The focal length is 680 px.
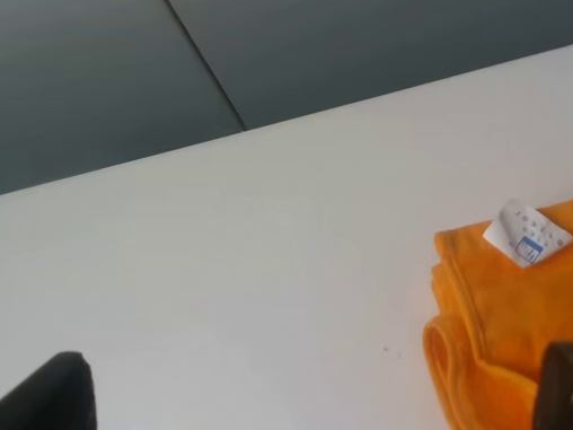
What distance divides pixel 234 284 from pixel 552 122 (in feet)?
0.782

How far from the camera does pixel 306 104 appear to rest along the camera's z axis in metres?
0.728

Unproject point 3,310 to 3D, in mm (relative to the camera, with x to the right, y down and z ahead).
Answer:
(-207, 70, 506)

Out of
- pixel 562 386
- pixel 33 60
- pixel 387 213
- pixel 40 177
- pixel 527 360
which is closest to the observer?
pixel 562 386

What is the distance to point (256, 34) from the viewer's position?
0.615 metres

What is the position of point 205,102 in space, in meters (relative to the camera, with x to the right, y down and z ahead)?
(-0.083, -0.116, 0.701)

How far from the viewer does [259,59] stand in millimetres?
648

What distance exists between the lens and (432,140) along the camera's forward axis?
1.550ft

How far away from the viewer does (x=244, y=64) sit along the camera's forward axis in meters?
0.653

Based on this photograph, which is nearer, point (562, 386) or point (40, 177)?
point (562, 386)

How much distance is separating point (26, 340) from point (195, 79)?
0.295 m

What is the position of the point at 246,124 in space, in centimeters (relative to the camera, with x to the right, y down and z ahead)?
(-4.4, -9.9, 74.6)

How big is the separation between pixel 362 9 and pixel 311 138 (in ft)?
0.572

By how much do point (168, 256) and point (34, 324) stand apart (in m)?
0.109

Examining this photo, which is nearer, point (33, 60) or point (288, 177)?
point (288, 177)

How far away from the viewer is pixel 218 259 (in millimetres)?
481

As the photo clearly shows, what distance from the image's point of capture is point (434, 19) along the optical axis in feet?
2.075

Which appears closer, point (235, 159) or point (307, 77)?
point (235, 159)

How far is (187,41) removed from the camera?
61.2cm

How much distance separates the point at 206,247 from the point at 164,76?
0.234 m

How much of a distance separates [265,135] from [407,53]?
238 millimetres

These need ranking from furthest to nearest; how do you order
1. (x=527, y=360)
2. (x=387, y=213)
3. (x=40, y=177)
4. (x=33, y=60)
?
(x=40, y=177), (x=33, y=60), (x=387, y=213), (x=527, y=360)

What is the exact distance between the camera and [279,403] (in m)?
0.439
